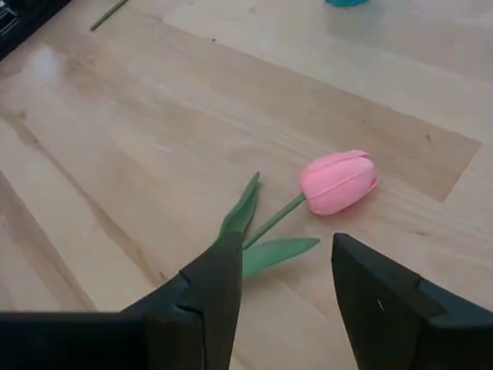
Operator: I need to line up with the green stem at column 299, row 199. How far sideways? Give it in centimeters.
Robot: 1.4 centimeters right to line up with the green stem at column 299, row 199.
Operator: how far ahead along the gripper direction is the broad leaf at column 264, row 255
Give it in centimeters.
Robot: Approx. 6.5 centimeters.
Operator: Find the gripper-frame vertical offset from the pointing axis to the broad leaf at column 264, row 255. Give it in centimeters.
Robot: The up/down offset of the broad leaf at column 264, row 255 from the tool axis, in gripper coordinates, is 4.5 centimeters down.
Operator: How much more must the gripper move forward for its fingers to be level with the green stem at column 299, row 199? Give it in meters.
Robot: Approximately 0.091 meters.
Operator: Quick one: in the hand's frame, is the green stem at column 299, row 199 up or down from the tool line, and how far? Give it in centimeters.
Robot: The TCP, moving up or down in the tool frame to center on the green stem at column 299, row 199, needs to go 2.3 centimeters down.
